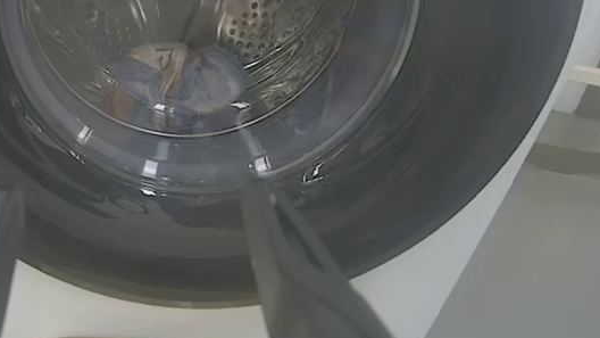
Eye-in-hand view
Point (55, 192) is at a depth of 40 cm.
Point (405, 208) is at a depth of 46 cm.
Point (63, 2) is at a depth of 38 cm.
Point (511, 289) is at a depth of 105 cm.
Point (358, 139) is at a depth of 45 cm.
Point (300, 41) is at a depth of 45 cm.
